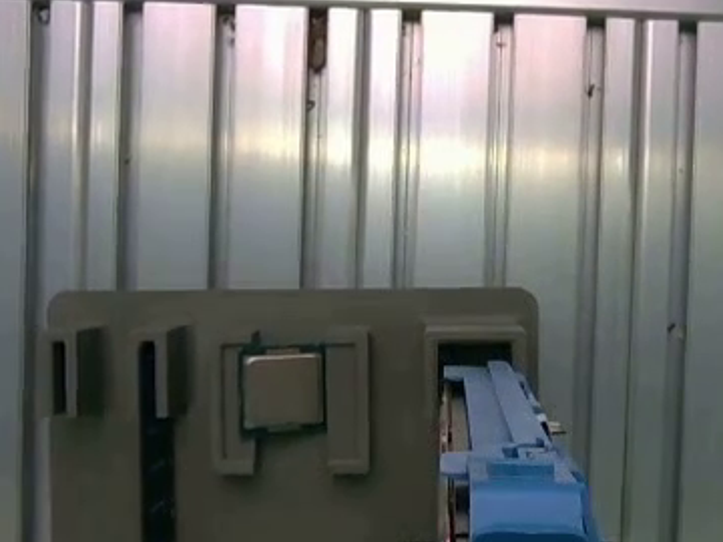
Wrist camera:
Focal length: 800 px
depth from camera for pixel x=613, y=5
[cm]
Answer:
33.2
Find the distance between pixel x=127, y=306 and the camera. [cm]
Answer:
34.8
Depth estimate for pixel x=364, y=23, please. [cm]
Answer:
34.6
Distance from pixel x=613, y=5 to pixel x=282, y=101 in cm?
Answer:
14.9
